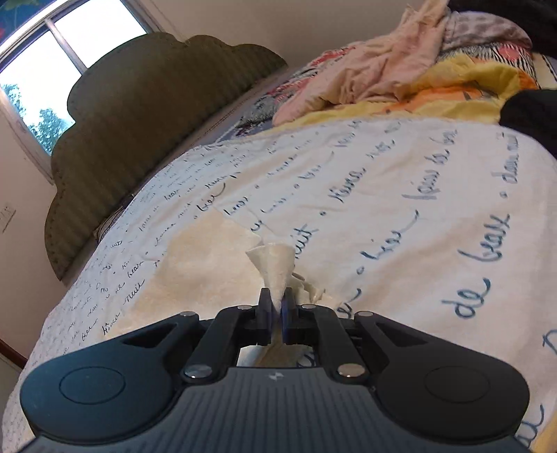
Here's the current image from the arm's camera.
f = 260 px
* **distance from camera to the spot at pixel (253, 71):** 65.4 inches.
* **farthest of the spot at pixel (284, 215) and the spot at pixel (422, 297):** The spot at pixel (284, 215).
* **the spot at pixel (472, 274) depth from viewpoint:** 4.3 inches.
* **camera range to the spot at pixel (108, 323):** 11.8 inches.
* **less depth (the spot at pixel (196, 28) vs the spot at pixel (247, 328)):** The spot at pixel (247, 328).
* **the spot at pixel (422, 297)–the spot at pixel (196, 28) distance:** 80.7 inches.
